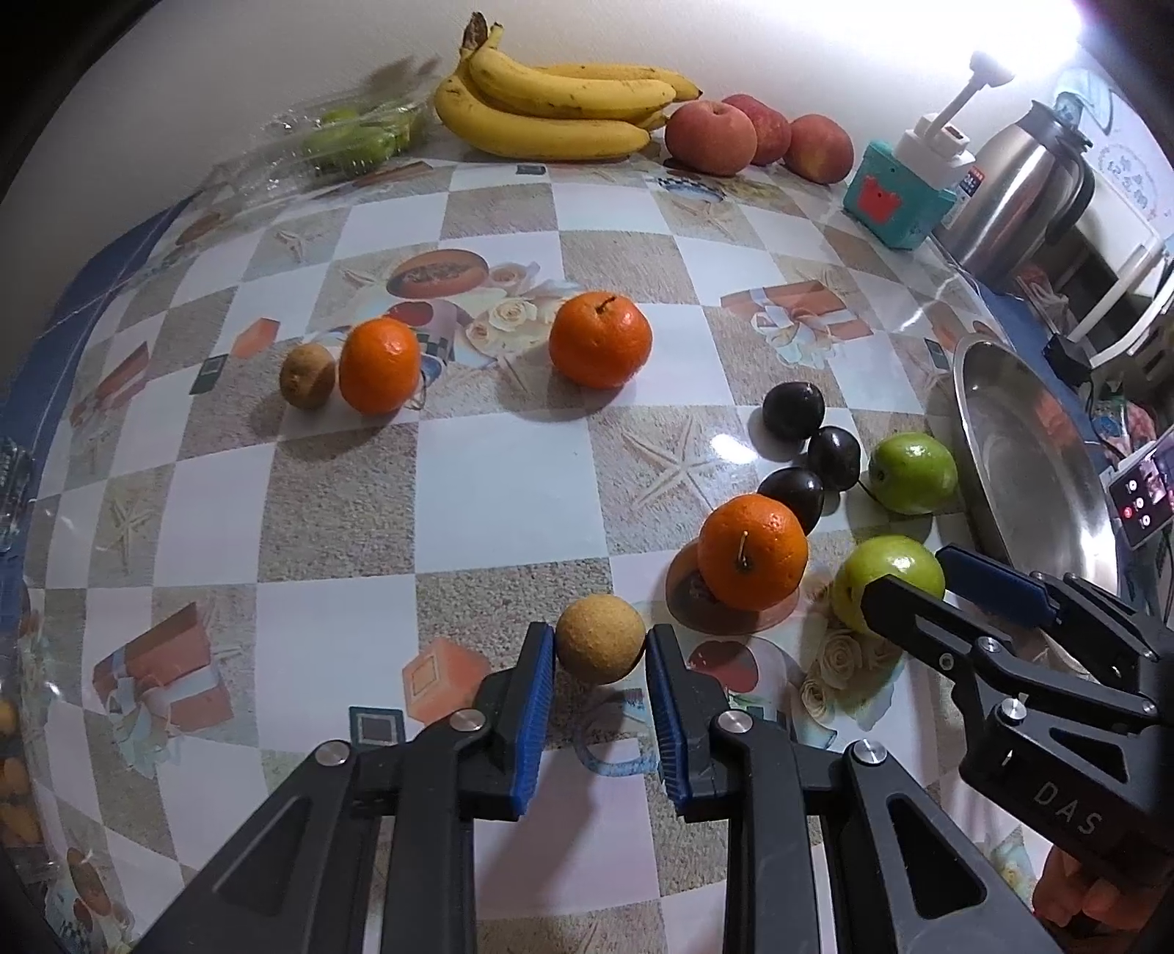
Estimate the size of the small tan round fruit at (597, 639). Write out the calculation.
Actual span ≈ 2.5 cm
Edge pixels: (567, 670), (631, 606)
Span in the image = √((631 − 567)² + (670 − 606)²) = 91 px
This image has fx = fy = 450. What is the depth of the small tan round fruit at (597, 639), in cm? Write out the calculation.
Depth = focal length × actual span / span in the image = 450 × 2.5 / 91 = 12.4 cm
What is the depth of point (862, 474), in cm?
18.2
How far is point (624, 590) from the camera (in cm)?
15.1
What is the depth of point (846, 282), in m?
0.239
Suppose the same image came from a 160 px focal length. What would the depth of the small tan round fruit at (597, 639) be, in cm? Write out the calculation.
Depth = focal length × actual span / span in the image = 160 × 2.5 / 91 = 4.4 cm
